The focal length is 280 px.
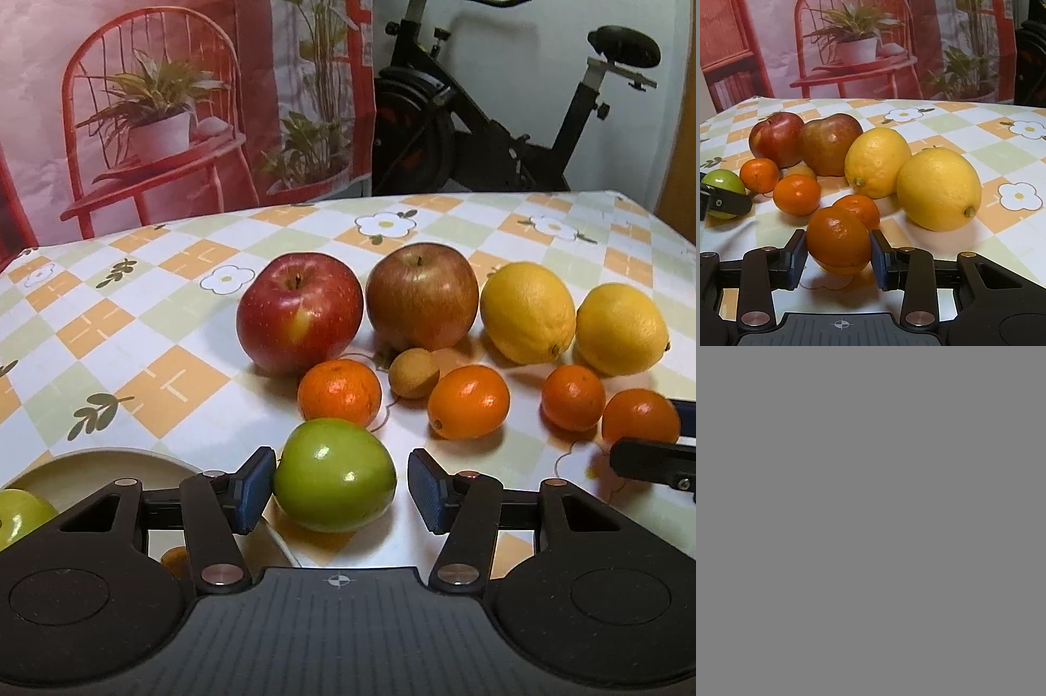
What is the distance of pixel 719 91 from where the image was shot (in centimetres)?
79.5

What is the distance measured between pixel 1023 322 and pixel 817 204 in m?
0.20

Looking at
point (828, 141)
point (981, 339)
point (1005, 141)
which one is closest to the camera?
point (981, 339)

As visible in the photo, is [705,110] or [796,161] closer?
[796,161]

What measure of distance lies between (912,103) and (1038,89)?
0.99 metres

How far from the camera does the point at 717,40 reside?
71.4 centimetres

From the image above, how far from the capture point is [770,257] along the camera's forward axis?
9.4 centimetres

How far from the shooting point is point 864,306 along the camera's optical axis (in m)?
0.15

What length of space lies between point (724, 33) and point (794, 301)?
2.845ft

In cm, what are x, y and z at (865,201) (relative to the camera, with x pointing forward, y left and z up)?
(19.6, 0.5, -2.0)

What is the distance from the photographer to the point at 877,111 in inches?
16.94

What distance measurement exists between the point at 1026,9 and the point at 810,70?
1016mm

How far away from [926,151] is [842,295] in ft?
0.36

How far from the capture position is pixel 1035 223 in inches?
7.22

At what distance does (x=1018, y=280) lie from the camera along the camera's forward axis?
0.07m

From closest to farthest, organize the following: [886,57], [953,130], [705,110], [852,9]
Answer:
[953,130] → [852,9] → [886,57] → [705,110]

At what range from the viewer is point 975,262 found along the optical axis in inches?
3.41

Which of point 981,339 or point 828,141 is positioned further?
point 828,141

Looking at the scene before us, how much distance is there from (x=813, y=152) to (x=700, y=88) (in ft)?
3.52

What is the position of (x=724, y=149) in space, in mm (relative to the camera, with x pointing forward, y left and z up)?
(393, 232, 37)

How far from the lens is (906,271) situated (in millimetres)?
97

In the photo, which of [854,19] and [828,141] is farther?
[854,19]

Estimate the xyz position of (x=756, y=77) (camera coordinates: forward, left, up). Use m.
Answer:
(0.818, 0.373, 0.313)
